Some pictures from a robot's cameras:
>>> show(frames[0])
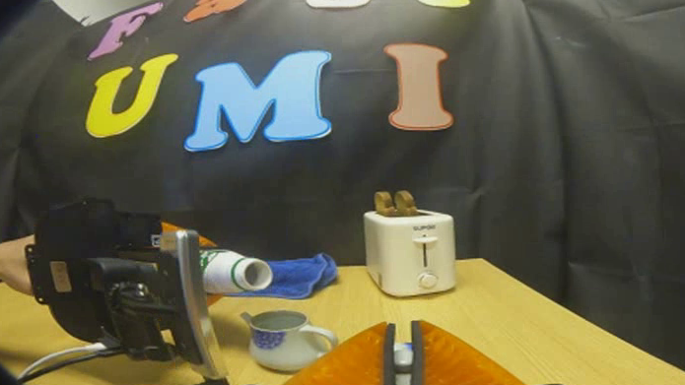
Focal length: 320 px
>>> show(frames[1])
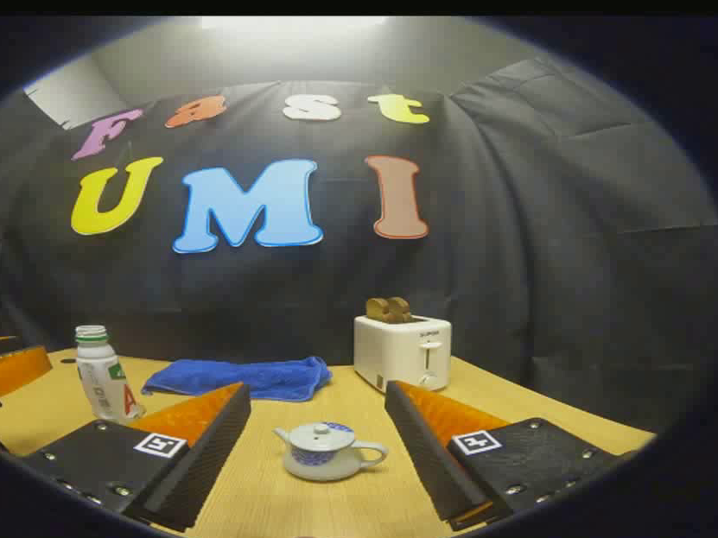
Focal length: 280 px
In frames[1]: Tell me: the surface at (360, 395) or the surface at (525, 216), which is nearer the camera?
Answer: Between the surface at (360, 395) and the surface at (525, 216), the lens is nearest to the surface at (360, 395).
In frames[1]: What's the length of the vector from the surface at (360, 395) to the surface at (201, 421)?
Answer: The distance separating the surface at (360, 395) and the surface at (201, 421) is roughly 43.2 cm.
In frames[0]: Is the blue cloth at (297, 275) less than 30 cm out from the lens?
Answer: No.
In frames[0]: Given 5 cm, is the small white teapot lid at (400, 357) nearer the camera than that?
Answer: No.
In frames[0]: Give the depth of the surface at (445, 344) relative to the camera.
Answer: The depth of the surface at (445, 344) is 10.6 cm.
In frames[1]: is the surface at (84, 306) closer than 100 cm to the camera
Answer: Yes.
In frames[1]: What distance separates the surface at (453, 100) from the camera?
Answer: The depth at the surface at (453, 100) is 89.6 cm.
